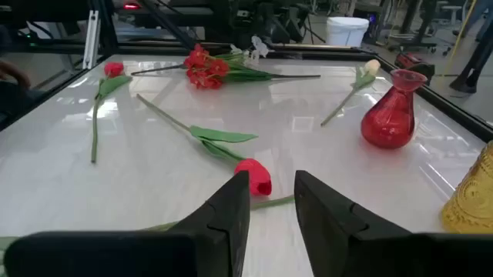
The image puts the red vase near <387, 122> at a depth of 342 millimetres.
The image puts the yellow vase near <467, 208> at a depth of 234 millimetres.
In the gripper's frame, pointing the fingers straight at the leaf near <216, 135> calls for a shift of 56 millimetres left and 56 millimetres down.
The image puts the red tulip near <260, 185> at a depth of 270 millimetres.
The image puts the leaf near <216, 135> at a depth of 333 millimetres.
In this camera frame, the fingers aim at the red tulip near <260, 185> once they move down.
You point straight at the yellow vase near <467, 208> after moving 195 millimetres right and 88 millimetres down.
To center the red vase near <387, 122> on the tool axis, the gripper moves 178 millimetres right and 42 millimetres down.
